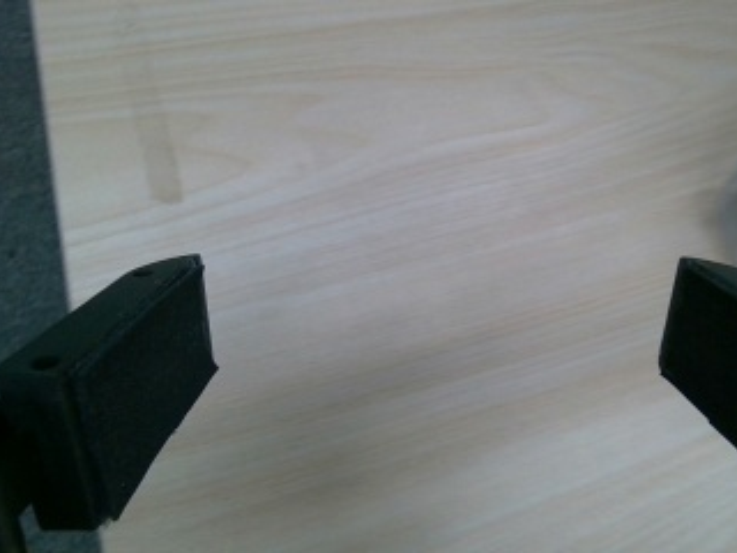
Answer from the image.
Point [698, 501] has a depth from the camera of 0.147m.
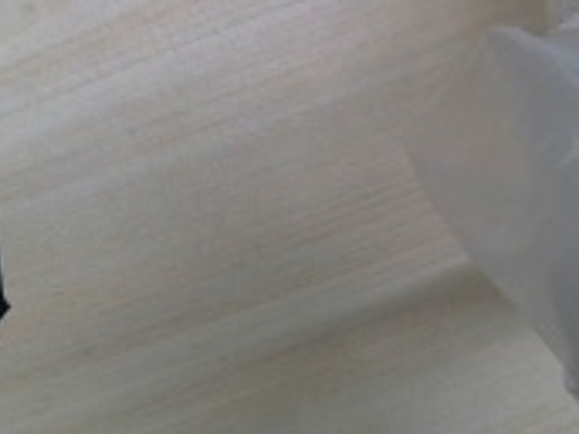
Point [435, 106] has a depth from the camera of 0.167m.
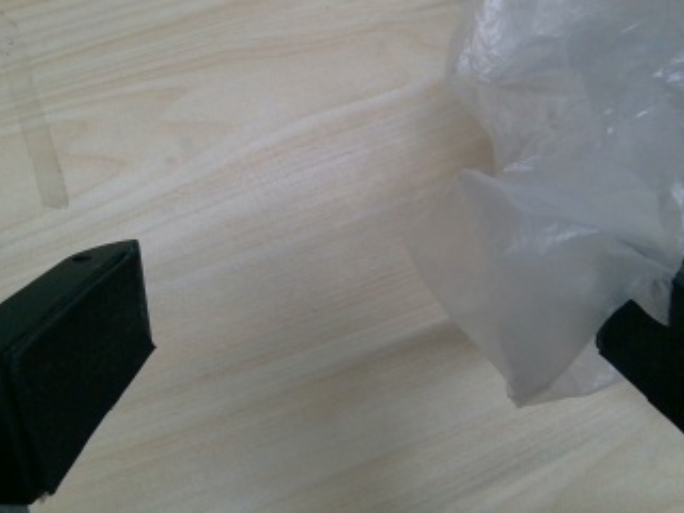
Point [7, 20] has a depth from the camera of 0.185m.
